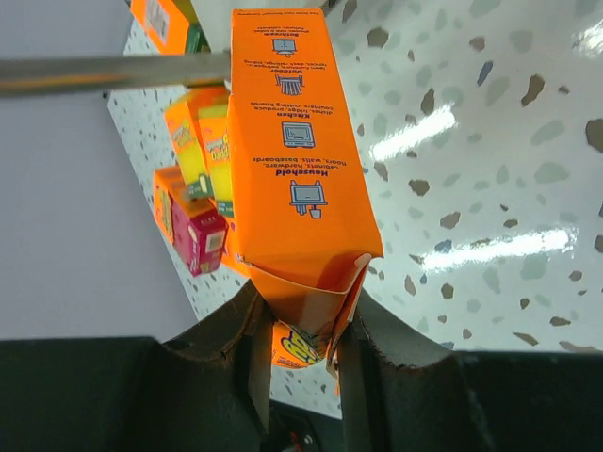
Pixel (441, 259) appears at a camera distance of 33 centimeters.
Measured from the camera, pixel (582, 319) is 26 centimeters away.
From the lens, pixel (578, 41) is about 21 centimeters away.
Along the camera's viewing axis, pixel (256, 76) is 13 centimeters out.
